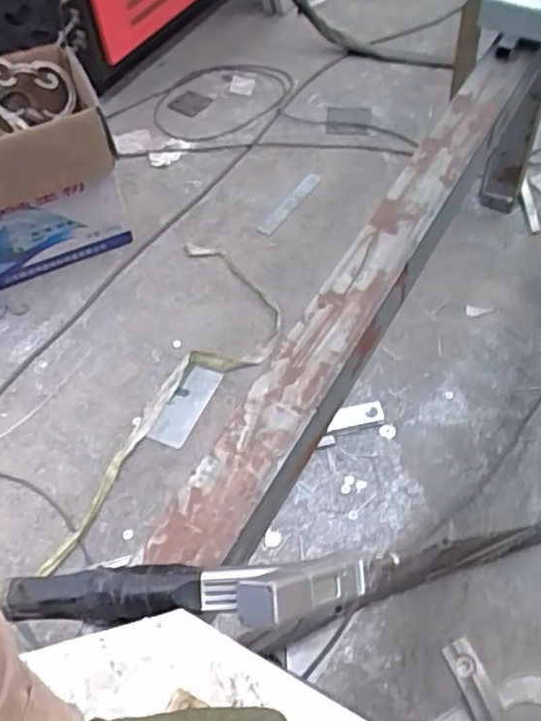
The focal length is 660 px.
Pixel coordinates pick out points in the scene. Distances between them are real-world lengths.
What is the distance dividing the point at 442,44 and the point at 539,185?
48.09 inches

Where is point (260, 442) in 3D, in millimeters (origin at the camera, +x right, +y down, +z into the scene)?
(-10, 85, 687)

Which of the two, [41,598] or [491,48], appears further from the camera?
[491,48]

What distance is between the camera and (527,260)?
1.538 m

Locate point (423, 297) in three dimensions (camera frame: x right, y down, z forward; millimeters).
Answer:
(334, -138, 1431)

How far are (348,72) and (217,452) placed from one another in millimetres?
1655

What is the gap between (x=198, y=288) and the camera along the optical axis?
1.532 m

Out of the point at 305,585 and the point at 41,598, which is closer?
the point at 305,585

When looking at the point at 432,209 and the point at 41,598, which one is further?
the point at 432,209

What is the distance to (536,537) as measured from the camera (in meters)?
1.101

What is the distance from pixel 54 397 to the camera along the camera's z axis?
4.428 ft

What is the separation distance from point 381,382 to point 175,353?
0.432 metres

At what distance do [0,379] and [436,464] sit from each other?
895 mm

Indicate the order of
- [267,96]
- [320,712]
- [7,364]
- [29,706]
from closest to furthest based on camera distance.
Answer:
[29,706] → [320,712] → [7,364] → [267,96]

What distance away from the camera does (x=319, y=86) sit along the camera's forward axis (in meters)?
1.930

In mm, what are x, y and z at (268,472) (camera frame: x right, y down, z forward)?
(-2, 112, 665)

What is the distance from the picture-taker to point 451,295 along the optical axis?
1462 millimetres

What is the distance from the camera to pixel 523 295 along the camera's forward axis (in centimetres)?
146.8

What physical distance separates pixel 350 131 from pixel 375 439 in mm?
1090

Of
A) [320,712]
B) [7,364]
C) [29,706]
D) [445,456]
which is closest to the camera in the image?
[29,706]

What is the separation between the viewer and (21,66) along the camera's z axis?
140.4 centimetres

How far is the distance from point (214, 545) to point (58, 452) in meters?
0.745

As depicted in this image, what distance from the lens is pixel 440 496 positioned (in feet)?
3.852
